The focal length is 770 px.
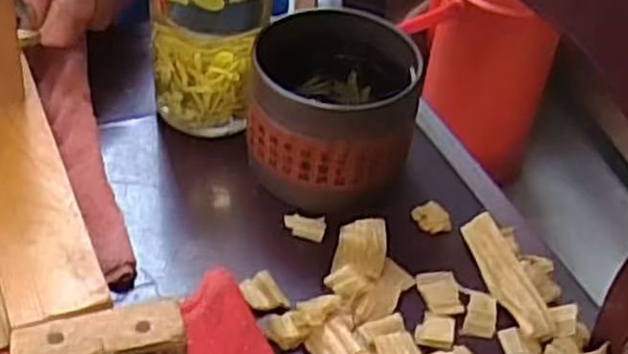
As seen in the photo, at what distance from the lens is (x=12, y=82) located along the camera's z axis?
44.3 centimetres

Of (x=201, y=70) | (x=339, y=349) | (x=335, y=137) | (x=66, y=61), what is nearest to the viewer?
(x=339, y=349)

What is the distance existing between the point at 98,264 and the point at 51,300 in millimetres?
32

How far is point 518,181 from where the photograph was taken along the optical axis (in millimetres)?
1115

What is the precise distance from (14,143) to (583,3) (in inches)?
12.28

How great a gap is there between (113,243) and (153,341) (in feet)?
0.446

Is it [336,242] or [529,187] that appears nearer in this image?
[336,242]

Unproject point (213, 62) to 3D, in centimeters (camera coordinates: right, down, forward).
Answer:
(-6.0, -6.8, 45.7)

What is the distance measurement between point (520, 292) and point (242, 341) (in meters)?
0.151

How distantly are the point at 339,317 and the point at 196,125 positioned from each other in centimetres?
16.0

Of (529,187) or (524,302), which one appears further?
(529,187)

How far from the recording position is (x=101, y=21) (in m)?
0.498

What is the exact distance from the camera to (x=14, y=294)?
1.164 feet

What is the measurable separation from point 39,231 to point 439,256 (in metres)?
0.212

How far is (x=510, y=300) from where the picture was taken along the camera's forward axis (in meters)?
0.401

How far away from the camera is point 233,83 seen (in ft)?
1.504

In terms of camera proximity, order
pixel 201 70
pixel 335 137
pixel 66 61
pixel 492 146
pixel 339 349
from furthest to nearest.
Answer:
pixel 492 146 → pixel 66 61 → pixel 201 70 → pixel 335 137 → pixel 339 349

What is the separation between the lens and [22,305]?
0.351 m

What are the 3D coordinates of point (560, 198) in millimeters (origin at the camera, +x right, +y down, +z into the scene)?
(343, 30, 1071)

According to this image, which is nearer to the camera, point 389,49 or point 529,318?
point 529,318

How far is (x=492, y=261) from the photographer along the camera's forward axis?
0.416 metres

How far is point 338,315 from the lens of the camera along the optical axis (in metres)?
0.382

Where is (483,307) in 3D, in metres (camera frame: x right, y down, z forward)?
(0.088, 0.068, 0.399)
